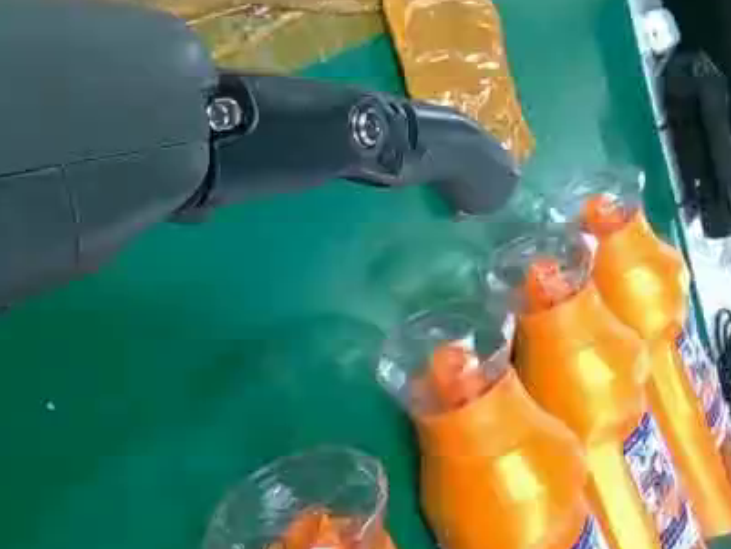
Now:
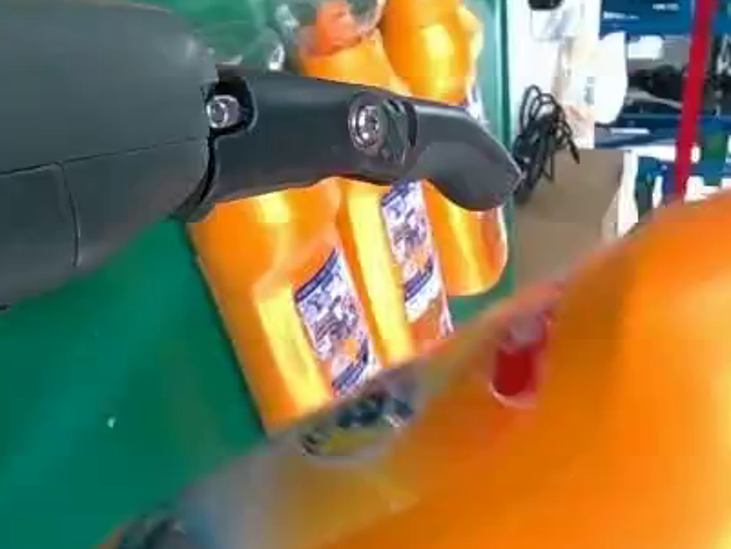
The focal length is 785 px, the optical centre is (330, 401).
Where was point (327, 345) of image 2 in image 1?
out of view
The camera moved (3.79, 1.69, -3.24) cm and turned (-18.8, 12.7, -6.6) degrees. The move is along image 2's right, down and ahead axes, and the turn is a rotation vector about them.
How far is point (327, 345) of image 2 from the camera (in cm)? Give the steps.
Match in image 1: out of view, so can't triangulate
Depth by eye ≈ 44.0 cm
